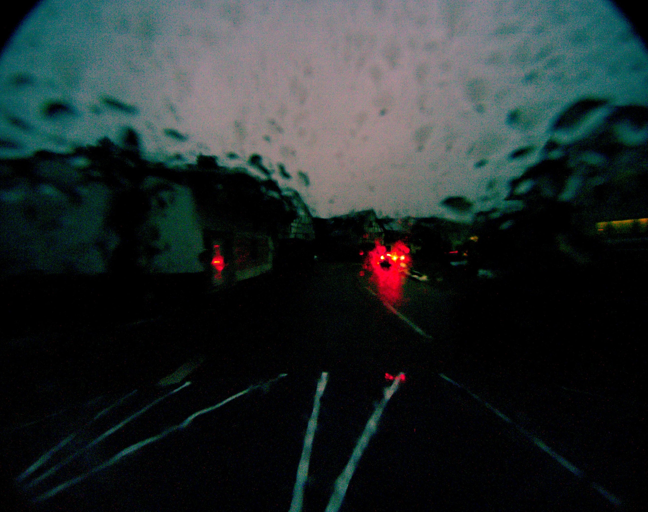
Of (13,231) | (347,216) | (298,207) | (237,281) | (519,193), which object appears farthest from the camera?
(347,216)

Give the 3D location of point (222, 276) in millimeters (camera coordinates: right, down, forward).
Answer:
(-4605, 792, 10172)

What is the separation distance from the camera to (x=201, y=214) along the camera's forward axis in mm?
8776

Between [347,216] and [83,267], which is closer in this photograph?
[83,267]

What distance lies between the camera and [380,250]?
40.8 metres

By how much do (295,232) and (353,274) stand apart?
1786 cm

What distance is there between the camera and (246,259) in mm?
12189

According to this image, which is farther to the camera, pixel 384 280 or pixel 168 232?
pixel 384 280

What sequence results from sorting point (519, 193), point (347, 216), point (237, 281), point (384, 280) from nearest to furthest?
point (237, 281) → point (384, 280) → point (519, 193) → point (347, 216)

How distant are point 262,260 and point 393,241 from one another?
124ft

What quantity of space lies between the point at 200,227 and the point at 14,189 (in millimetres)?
4654

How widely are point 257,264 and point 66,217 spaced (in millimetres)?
8220

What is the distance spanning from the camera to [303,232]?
114 feet

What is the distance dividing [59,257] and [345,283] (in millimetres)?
10801

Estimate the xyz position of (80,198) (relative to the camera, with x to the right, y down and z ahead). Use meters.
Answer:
(-7.35, -1.81, 6.84)

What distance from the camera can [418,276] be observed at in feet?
49.3

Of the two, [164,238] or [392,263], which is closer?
[164,238]

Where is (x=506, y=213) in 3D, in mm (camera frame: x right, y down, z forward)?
(25472, -6308, 31924)

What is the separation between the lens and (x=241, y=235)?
1172cm

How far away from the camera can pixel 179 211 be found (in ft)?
25.2

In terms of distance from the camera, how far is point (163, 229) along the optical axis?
24.8ft

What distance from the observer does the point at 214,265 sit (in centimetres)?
958

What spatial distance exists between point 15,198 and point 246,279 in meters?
7.86
